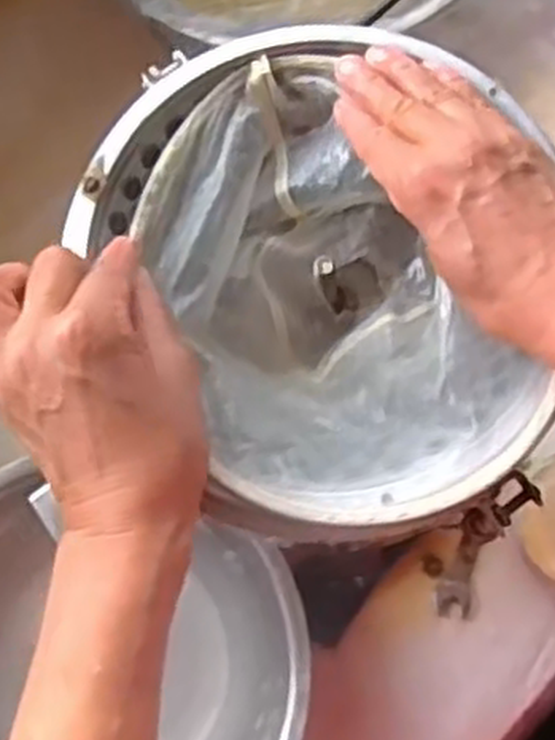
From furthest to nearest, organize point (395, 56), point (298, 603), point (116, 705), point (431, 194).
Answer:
1. point (298, 603)
2. point (395, 56)
3. point (431, 194)
4. point (116, 705)

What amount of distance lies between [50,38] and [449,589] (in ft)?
1.966

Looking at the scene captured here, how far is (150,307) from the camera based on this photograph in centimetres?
43.5

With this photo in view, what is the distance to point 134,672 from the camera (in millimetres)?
376

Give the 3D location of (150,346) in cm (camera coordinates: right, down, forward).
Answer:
(-5.2, -1.1, 41.8)

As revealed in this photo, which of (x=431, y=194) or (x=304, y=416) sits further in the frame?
(x=304, y=416)

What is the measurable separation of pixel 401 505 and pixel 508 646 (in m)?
0.459

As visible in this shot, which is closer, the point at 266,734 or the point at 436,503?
the point at 436,503

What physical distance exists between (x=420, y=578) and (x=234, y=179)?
46.2 centimetres

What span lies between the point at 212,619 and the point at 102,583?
458 mm

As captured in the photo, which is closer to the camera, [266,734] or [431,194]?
[431,194]

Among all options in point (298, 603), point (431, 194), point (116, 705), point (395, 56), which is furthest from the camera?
point (298, 603)

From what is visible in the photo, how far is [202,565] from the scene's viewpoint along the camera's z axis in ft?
2.707

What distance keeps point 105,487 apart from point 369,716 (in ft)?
1.642

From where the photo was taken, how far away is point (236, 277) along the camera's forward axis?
48.7 cm

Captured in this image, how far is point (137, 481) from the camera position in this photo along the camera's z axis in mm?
391

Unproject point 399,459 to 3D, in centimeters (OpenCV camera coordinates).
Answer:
(5.3, 3.7, 44.4)

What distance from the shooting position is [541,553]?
32.38 inches

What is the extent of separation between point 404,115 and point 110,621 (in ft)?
0.795

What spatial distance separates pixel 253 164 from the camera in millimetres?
486

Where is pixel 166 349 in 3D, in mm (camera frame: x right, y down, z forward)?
(-46, -9, 418)

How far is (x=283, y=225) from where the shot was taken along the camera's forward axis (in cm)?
50.7

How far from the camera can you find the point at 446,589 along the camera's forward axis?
838 millimetres
